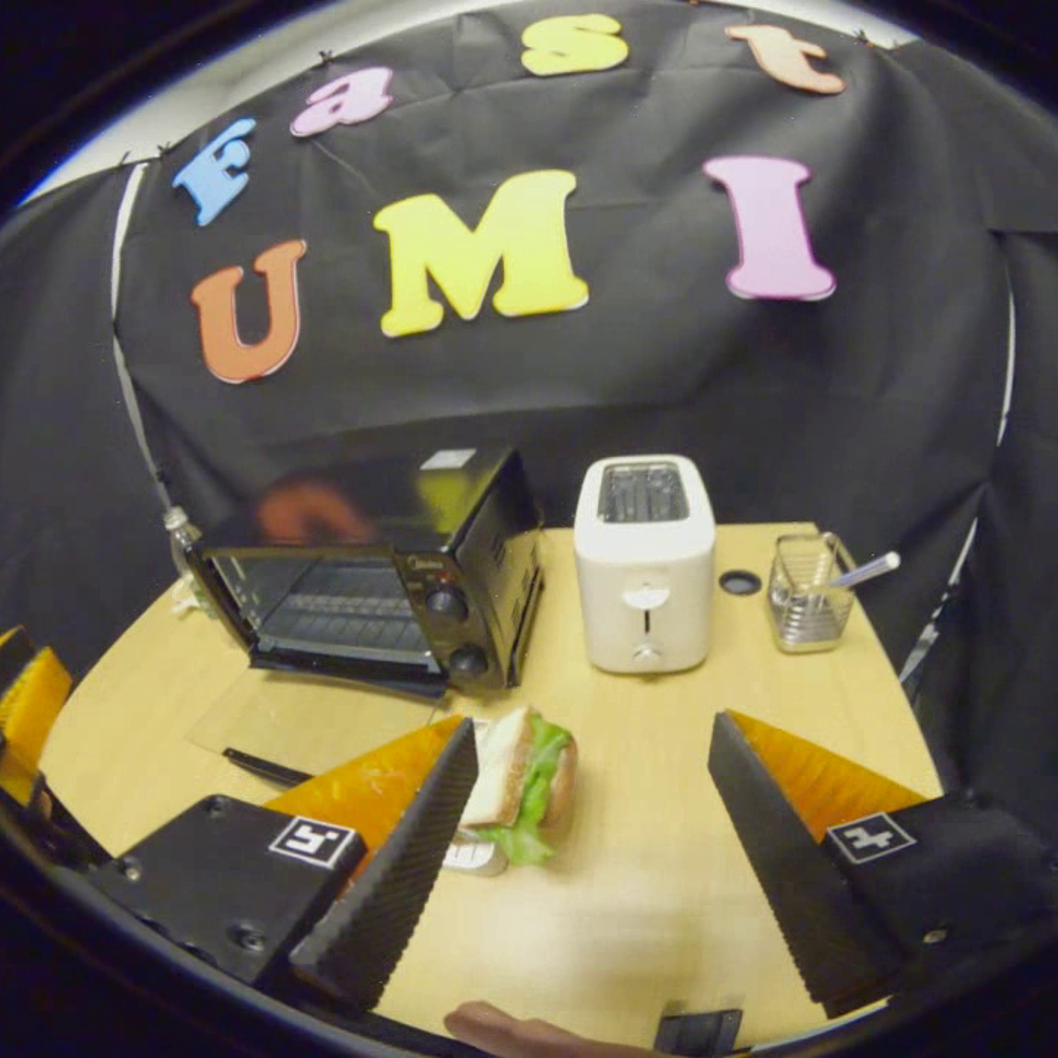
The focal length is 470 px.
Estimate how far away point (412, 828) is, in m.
0.076
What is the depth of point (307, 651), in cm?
44.2
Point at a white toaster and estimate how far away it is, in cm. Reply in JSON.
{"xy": [645, 516], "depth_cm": 43.1}
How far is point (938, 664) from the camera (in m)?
0.766
